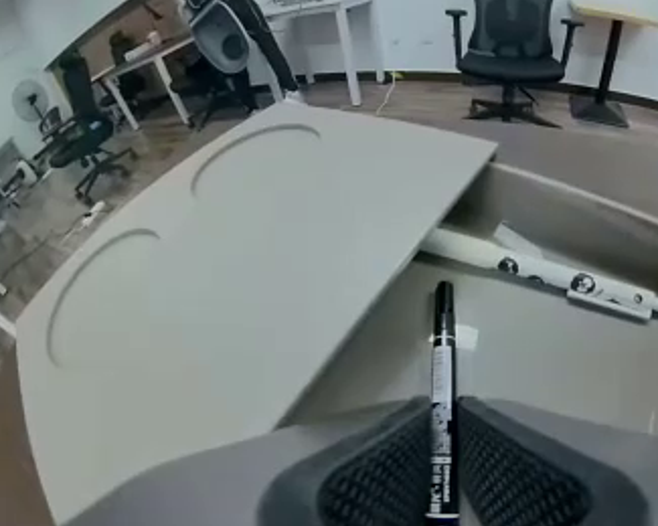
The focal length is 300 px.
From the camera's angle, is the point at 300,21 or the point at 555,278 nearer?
the point at 555,278

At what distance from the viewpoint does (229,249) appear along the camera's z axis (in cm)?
12.7

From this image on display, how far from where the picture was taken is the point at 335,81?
8.399 ft

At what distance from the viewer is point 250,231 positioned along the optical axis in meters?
0.13

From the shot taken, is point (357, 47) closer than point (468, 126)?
No

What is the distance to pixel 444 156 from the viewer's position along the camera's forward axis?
12.4 centimetres

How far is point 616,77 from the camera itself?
131.2cm

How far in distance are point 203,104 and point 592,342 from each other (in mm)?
3549

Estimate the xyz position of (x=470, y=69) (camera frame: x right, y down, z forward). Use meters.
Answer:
(0.610, -0.935, 1.181)

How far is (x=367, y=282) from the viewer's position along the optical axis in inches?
3.81

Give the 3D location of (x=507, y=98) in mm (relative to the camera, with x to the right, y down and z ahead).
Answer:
(890, -904, 1299)

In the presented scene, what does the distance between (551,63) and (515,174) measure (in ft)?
5.36

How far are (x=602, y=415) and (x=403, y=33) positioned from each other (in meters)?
2.69

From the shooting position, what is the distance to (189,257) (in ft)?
0.43

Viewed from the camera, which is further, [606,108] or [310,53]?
[310,53]

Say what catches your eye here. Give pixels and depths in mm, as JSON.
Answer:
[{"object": "flat beige box", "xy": [618, 229], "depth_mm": 93}, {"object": "slim black pen", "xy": [444, 346], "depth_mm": 108}]

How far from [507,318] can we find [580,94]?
2652 mm

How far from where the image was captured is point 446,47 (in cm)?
191.5
